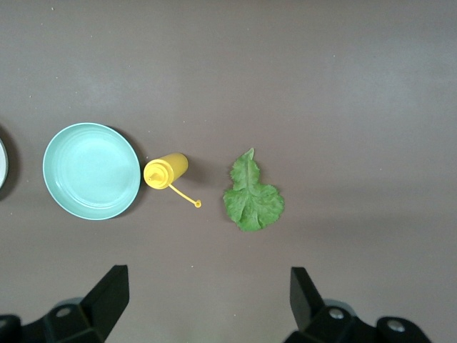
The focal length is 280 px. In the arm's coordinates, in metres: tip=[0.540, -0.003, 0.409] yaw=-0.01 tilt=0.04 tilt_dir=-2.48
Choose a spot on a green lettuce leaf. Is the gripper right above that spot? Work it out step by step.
Green lettuce leaf: at (254, 204)
Where the gripper would land: (229, 174)
Gap right in the picture ≈ 0.051 m
Gap up in the picture ≈ -0.061 m
Picture right, in the arm's axes = (cos(yaw), sin(yaw)) = (cos(-0.01), sin(-0.01)) = (1.000, -0.010)
Picture up, in the arm's axes = (-sin(yaw), cos(yaw)) = (0.010, 1.000)
Move = gap right * picture right + gap up * picture up = 0.051 * (1.000, -0.010) + (-0.061) * (0.010, 1.000) = (0.050, -0.062) m
Target = tip + move = (0.540, -0.003) + (0.050, -0.062) = (0.590, -0.065) m
Length of the move = sqrt(0.050^2 + (-0.062)^2) = 0.080 m
Lined up (within 0.02 m)? 0.080 >= 0.02, so no
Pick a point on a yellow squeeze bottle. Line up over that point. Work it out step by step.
Yellow squeeze bottle: at (162, 171)
Where the gripper would land: (229, 174)
Gap right in the picture ≈ -0.097 m
Gap up in the picture ≈ 0.027 m
Picture right, in the arm's axes = (cos(yaw), sin(yaw)) = (cos(-0.01), sin(-0.01)) = (1.000, -0.010)
Picture up, in the arm's axes = (-sin(yaw), cos(yaw)) = (0.010, 1.000)
Move = gap right * picture right + gap up * picture up = -0.097 * (1.000, -0.010) + 0.027 * (0.010, 1.000) = (-0.097, 0.028) m
Target = tip + move = (0.540, -0.003) + (-0.097, 0.028) = (0.443, 0.025) m
Length of the move = sqrt((-0.097)^2 + 0.028^2) = 0.101 m
Already lined up (within 0.02 m)? 0.101 >= 0.02, so no
